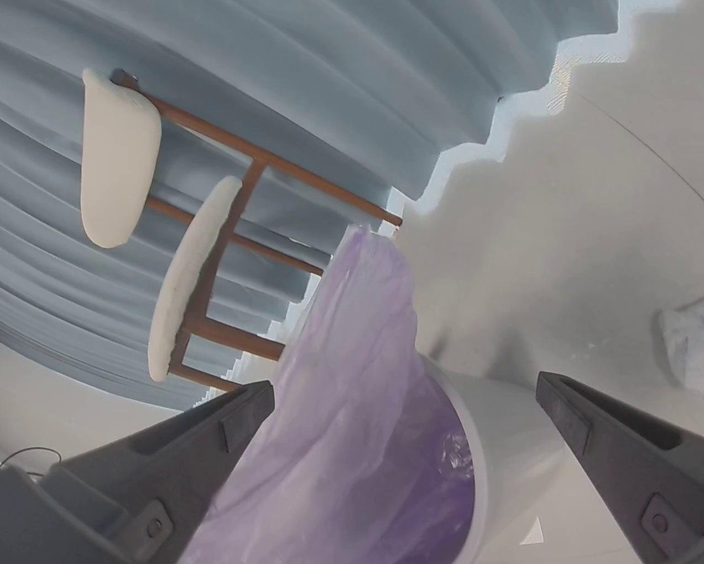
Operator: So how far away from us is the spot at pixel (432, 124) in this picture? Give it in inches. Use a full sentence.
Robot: Measured from the camera, the spot at pixel (432, 124) is 21.9 inches away.
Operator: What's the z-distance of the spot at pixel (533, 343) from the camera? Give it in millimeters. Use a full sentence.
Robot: The camera is separated from the spot at pixel (533, 343) by 364 millimeters.
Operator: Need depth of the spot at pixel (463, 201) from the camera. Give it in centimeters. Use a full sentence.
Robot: Relative to the camera, the spot at pixel (463, 201) sits at a depth of 57.6 centimeters.
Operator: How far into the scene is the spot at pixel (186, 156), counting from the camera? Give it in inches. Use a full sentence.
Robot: The spot at pixel (186, 156) sits 26.0 inches from the camera.
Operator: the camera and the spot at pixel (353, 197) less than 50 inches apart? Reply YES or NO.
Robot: YES
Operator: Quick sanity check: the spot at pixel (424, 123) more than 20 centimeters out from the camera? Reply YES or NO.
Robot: YES
